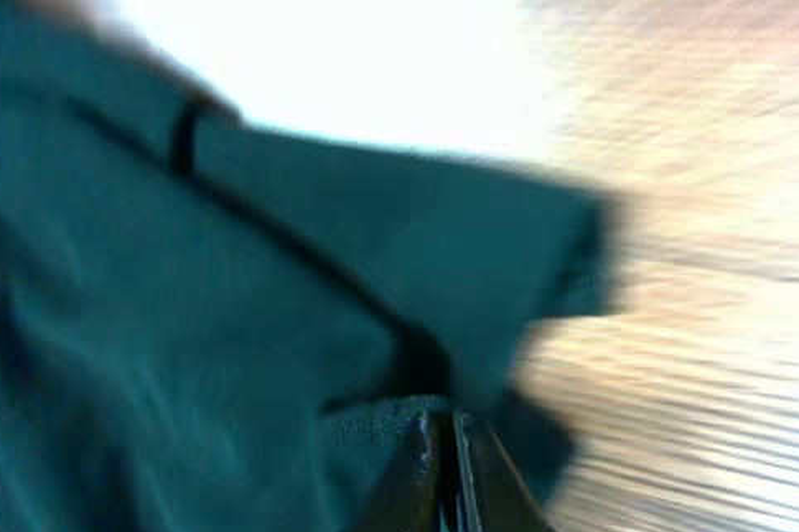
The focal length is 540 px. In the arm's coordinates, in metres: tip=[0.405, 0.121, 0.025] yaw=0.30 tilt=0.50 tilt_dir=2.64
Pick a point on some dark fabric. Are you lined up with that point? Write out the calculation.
Dark fabric: pixel (223, 298)
Going straight down, the gripper lands at: (507, 379)
Error right in the image: about -0.084 m
Error up in the image: about 0.013 m
Image right, in the arm's axes = (cos(yaw), sin(yaw)) = (cos(0.30), sin(0.30)) = (0.955, 0.296)
Image up, in the arm's axes = (-sin(yaw), cos(yaw)) = (-0.296, 0.955)
Move = error right * image right + error up * image up = -0.084 * (0.955, 0.296) + 0.013 * (-0.296, 0.955) = (-0.084, -0.012) m
Goal = tip + move = (0.405, 0.121) + (-0.084, -0.012) = (0.321, 0.109) m
Length of the move = sqrt((-0.084)^2 + (-0.012)^2) = 0.085 m
Lined up (within 0.02 m)? 0.085 >= 0.02, so no
